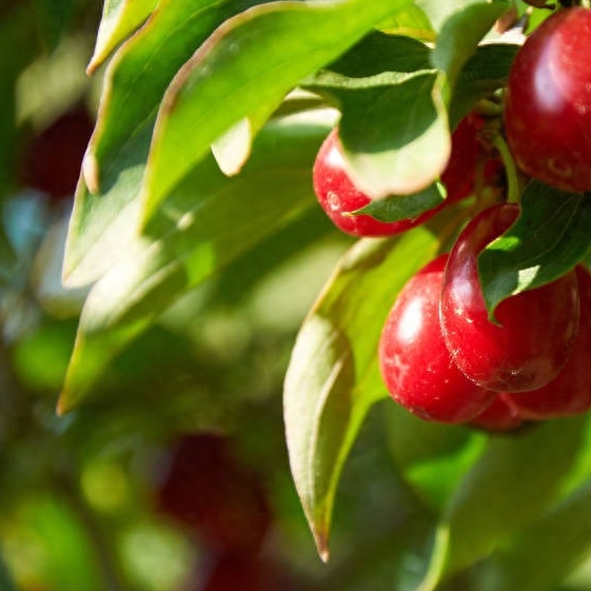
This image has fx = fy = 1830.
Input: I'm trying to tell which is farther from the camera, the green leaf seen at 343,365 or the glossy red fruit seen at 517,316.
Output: The green leaf is the more distant one.
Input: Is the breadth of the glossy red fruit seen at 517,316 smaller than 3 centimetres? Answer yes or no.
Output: yes
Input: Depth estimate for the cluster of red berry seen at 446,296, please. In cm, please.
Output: It's 15 centimetres away.
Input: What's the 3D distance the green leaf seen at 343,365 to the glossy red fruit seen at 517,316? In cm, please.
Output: Roughly 3 centimetres in a straight line.
